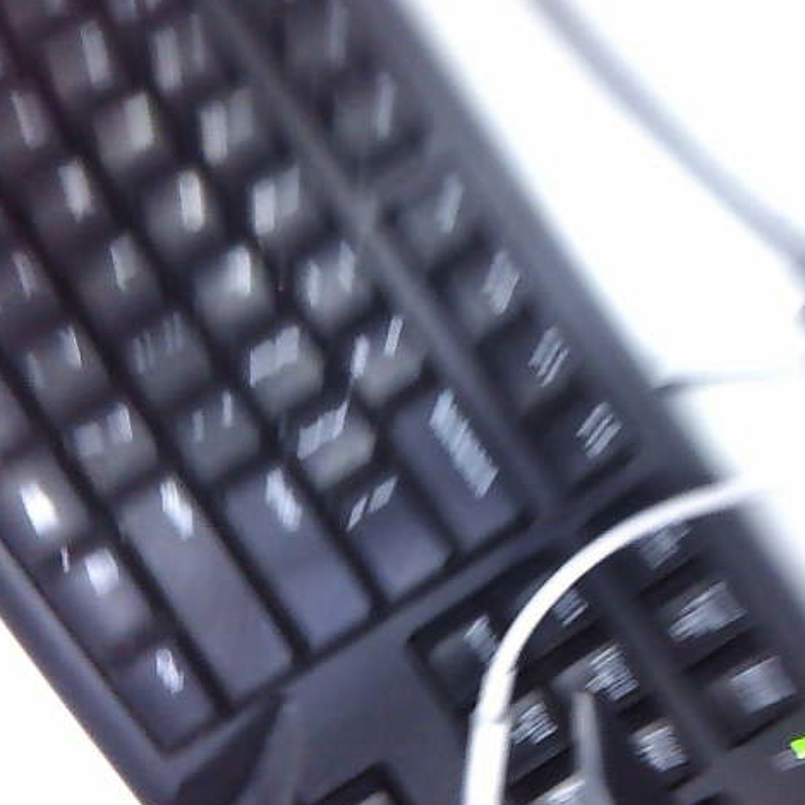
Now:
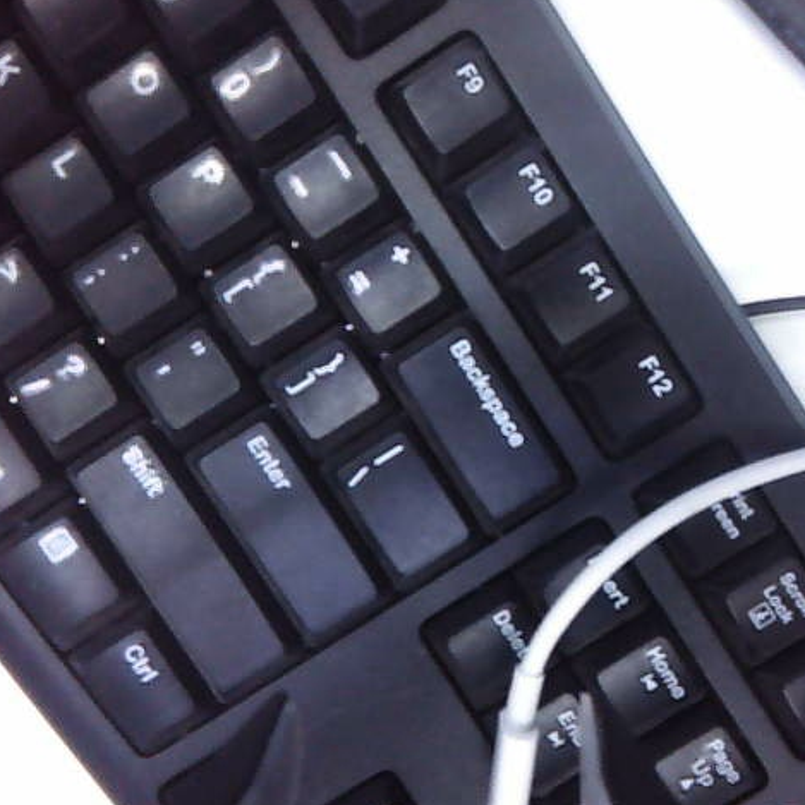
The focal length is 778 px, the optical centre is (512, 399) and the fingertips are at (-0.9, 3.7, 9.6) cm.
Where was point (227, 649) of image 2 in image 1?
[242, 660]
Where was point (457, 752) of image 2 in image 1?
[439, 746]
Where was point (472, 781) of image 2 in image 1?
[453, 771]
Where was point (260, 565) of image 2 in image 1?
[273, 590]
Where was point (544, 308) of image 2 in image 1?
[506, 380]
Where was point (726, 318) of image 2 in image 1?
[651, 386]
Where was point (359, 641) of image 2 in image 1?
[355, 651]
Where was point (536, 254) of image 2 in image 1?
[499, 338]
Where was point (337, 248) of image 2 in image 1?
[342, 329]
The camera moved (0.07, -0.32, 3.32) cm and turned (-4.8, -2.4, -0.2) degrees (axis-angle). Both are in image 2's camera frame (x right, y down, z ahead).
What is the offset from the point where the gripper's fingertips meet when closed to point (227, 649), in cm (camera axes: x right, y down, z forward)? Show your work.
Same point in image 1: (242, 660)
Lens distortion: small
Corrected for the turn = (242, 660) rotated by (4.8, 2.4, 0.2) degrees = (283, 586)
Disparity in y = 586 - 649 = -63 px
Pixels from centre = 586 - 399 = 187 px
Depth = (focal length * move down - pixels from centre * move ahead) / disparity = (778 * (-0.32) - 187 * 3.32) / (-63) = (-248.96 - 620.84) / (-63) = -869.8 / (-63) = 13.8 cm
Right of the camera = (x - centre x) * depth / focal length = (227 - 512) * 13.8 / 778 = -5.1 cm
Down from the camera = (y - centre y) * depth / focal length = (649 - 399) * 13.8 / 778 = 4.4 cm
From the fingertips = (right, down, depth) - fingertips = (-5.1, 4.4, 13.8) - (-0.9, 3.7, 9.6) = (-4.2, 0.7, 4.2) cm
Between the fingers? no
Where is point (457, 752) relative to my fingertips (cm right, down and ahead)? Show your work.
Same point in image 1: (439, 746)
Lens distortion: small
Corrected for the turn = (439, 746) rotated by (4.8, 2.4, 0.2) degrees = (473, 669)
Disparity in y = 669 - 752 = -83 px
Pixels from centre = 669 - 399 = 270 px
Depth = (focal length * move down - pixels from centre * move ahead) / disparity = (778 * (-0.32) - 270 * 3.32) / (-83) = (-248.96 - 896.4) / (-83) = -1145.36 / (-83) = 13.8 cm
Right of the camera = (x - centre x) * depth / focal length = (457 - 512) * 13.8 / 778 = -1.0 cm
Down from the camera = (y - centre y) * depth / focal length = (752 - 399) * 13.8 / 778 = 6.3 cm
From the fingertips = (right, down, depth) - fingertips = (-1.0, 6.3, 13.8) - (-0.9, 3.7, 9.6) = (-0.1, 2.6, 4.2) cm
Between the fingers? no
